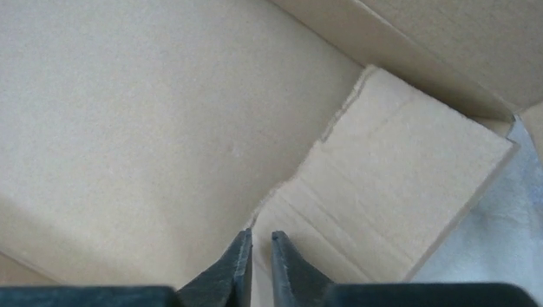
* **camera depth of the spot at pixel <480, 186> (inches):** 4.3
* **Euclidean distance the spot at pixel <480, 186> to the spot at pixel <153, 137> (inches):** 5.0
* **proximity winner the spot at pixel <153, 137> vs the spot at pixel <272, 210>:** spot at pixel <272, 210>
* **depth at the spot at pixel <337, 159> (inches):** 5.1
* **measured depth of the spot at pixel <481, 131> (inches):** 4.4
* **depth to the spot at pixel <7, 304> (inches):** 1.3
